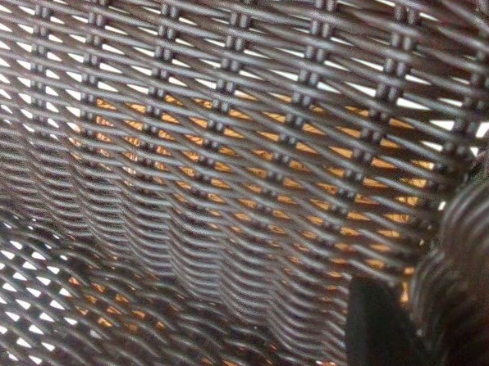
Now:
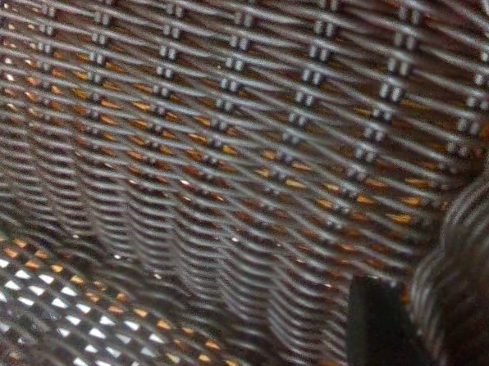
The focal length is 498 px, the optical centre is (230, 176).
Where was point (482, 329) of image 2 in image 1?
on the gripper
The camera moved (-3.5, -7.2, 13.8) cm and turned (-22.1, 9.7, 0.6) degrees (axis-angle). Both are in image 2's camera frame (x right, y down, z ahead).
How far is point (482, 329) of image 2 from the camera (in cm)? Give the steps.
Same point in image 1: it moves with the camera, so can't triangulate
Depth ≈ 11.9 cm
